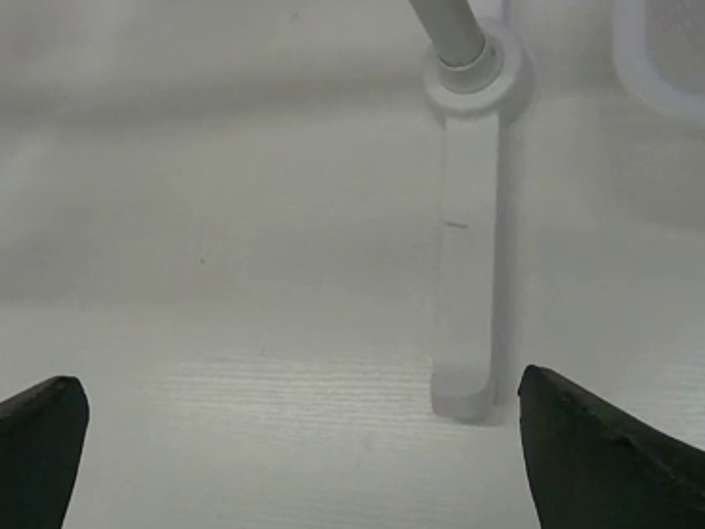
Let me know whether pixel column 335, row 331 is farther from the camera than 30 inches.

No.

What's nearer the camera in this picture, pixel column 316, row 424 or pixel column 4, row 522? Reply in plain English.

Pixel column 4, row 522 sits closer.

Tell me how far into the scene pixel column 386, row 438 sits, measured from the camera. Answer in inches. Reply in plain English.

Depth: 15.6 inches.

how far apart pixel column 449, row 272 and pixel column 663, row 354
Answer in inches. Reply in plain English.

About 4.3 inches, straight-line.

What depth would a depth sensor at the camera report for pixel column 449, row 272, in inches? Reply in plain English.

I'd say 15.3 inches.

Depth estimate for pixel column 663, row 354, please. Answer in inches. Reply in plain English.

Its depth is about 14.2 inches.

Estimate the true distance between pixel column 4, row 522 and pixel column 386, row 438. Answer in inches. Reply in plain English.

Approximately 11.8 inches.

